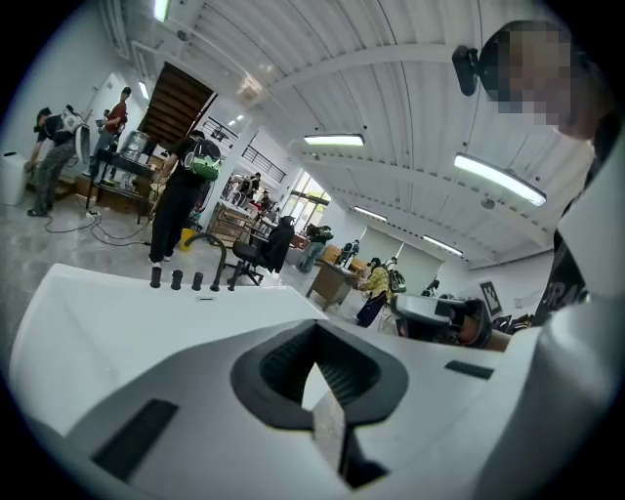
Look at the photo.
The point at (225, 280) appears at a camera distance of 1.65 metres.
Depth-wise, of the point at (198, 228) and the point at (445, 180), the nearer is the point at (445, 180).
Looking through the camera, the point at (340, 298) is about 2.58 metres away.
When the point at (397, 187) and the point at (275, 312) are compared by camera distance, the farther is the point at (397, 187).
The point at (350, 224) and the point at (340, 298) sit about 2.65 metres from each other.
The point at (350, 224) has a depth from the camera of 4.53 metres.
